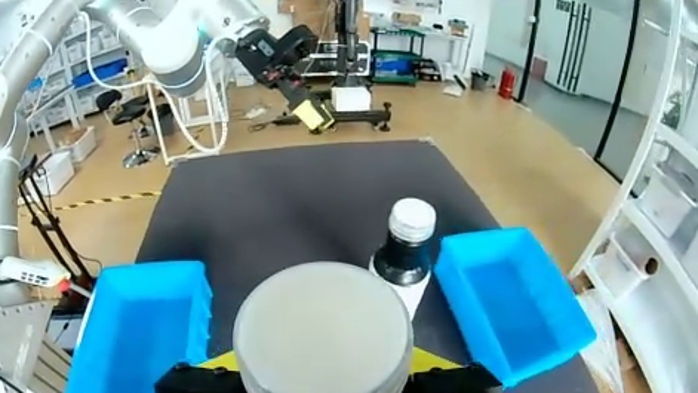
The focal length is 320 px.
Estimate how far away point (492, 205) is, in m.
1.90
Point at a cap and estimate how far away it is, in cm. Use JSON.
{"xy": [411, 217], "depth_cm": 26.7}
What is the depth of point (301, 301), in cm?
7.7
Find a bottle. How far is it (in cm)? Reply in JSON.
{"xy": [405, 263], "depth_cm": 29.0}
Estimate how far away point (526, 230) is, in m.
0.45
